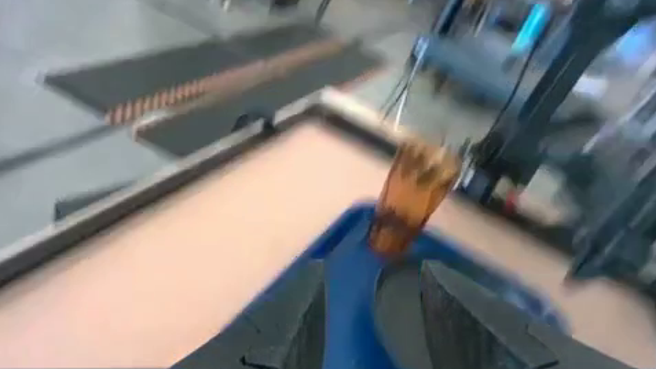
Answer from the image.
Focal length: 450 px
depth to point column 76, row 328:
0.42 m
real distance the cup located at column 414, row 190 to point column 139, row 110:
2.07 m
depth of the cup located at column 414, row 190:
0.56 m
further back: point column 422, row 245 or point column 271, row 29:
Point column 271, row 29
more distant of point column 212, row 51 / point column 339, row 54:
Point column 339, row 54
